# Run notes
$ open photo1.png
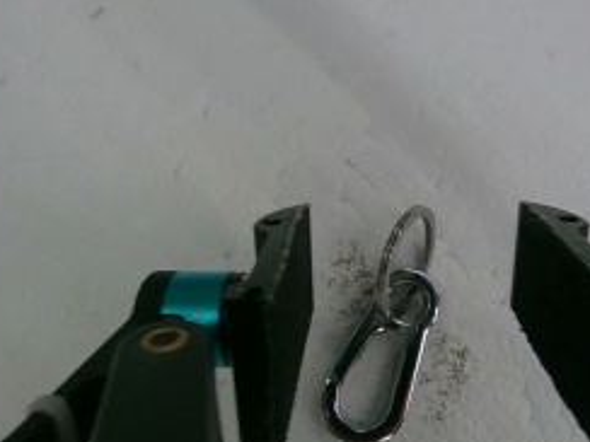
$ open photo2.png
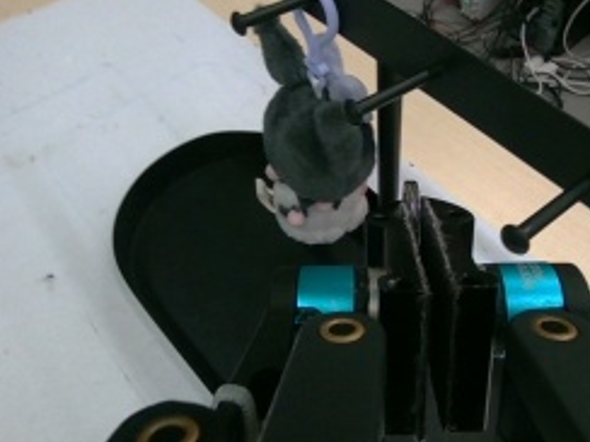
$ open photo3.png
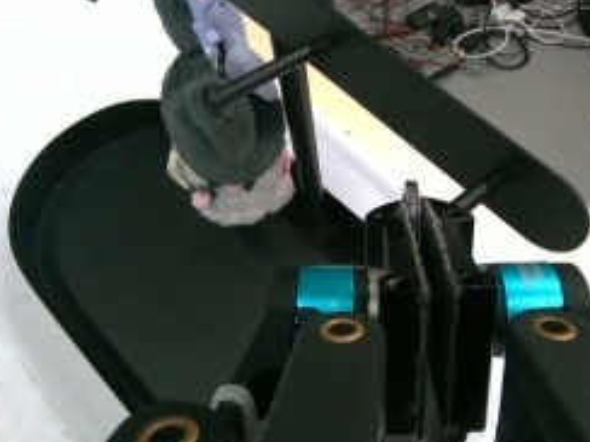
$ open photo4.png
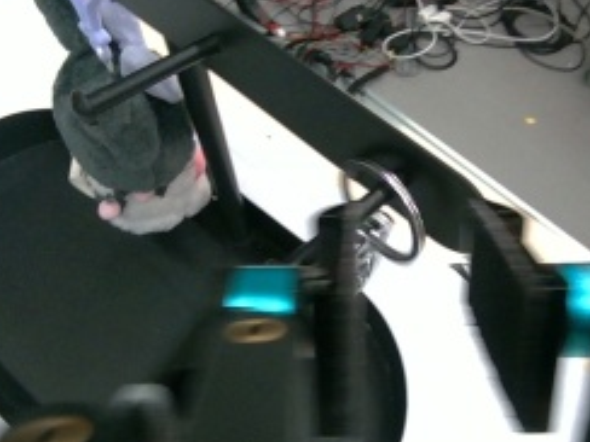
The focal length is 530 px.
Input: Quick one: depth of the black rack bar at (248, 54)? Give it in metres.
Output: 0.143 metres
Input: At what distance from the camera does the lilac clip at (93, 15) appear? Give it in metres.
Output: 0.192 metres
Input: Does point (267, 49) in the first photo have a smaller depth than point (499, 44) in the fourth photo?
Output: yep
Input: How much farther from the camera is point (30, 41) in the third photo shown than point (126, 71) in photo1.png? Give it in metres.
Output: 0.276 metres
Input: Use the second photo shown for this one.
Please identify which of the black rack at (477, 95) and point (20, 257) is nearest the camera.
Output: the black rack at (477, 95)
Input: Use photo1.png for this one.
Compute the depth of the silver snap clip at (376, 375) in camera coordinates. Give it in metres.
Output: 0.140 metres
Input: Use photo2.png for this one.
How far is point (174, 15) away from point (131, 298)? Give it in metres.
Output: 0.308 metres
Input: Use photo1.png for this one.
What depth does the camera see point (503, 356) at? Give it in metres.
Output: 0.140 metres
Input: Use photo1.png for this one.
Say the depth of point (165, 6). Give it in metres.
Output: 0.160 metres
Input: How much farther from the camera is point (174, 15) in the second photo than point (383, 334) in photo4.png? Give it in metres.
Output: 0.256 metres
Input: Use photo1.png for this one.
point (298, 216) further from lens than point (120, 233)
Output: nope
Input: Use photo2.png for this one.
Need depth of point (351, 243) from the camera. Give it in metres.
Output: 0.355 metres
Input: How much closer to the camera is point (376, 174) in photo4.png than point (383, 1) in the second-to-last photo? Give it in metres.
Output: 1.322 metres
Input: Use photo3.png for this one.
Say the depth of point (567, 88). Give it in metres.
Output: 1.242 metres
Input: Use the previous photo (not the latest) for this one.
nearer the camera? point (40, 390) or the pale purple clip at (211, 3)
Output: the pale purple clip at (211, 3)
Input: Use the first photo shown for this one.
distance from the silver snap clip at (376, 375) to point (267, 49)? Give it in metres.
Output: 0.099 metres
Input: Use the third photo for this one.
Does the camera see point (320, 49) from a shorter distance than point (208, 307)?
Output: yep
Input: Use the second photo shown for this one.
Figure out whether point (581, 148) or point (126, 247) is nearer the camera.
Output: point (581, 148)
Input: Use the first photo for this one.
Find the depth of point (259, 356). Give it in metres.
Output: 0.074 metres
